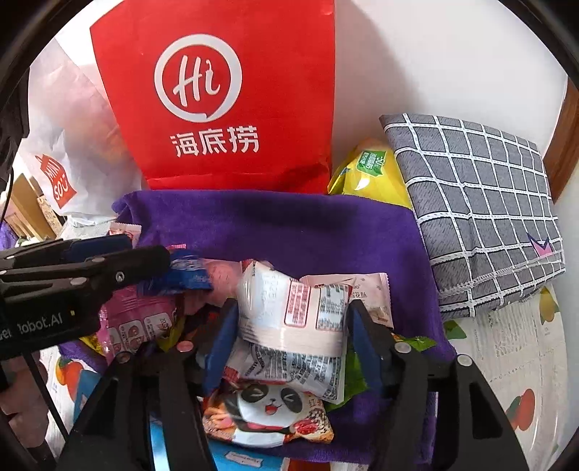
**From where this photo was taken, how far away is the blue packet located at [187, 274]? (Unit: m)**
About 0.147 meters from the camera.

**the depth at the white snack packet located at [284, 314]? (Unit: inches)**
Somewhere near 4.2 inches.

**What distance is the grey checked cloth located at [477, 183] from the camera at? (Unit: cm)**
It's roughly 19.0 centimeters from the lens.

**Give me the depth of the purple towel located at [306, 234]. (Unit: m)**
It's 0.216 meters away.

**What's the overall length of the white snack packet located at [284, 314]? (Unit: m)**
Around 0.059 meters, longest side.

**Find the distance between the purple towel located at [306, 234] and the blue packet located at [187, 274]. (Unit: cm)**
Somewhere around 11.6 centimeters.

